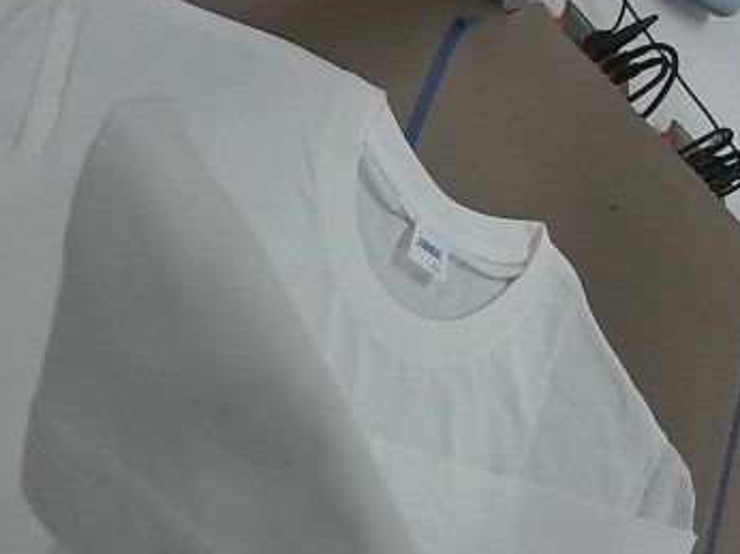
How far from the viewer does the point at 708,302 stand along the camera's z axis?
758mm

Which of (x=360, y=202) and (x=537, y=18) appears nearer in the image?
(x=360, y=202)

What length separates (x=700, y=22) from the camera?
964mm

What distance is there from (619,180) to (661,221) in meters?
0.058

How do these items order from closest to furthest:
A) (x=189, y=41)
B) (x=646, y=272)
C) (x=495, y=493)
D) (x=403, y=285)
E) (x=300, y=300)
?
(x=189, y=41) → (x=300, y=300) → (x=403, y=285) → (x=495, y=493) → (x=646, y=272)

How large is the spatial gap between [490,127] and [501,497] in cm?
22.0

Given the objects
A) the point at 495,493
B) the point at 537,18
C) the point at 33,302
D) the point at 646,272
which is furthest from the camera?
the point at 646,272

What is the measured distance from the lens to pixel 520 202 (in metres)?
0.614

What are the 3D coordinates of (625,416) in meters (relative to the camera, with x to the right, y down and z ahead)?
(0.173, 0.094, 0.674)

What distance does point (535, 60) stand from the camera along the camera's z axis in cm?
63.1

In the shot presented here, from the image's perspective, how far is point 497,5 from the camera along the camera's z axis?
605 mm

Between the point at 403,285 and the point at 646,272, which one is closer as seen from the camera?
the point at 403,285

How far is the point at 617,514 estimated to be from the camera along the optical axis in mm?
659

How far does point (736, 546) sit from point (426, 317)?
0.378m

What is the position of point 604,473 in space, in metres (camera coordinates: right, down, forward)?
(0.154, 0.129, 0.654)

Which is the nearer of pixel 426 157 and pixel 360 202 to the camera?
pixel 360 202

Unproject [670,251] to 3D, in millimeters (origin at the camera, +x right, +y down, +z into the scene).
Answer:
(220, -19, 725)

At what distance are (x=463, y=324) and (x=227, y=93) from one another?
19.5 cm

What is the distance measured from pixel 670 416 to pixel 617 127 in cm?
21.0

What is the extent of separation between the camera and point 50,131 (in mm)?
412

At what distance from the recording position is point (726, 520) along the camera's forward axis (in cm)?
75.8

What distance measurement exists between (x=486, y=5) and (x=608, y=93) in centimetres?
13.1

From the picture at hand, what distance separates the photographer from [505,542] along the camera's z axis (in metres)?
0.585
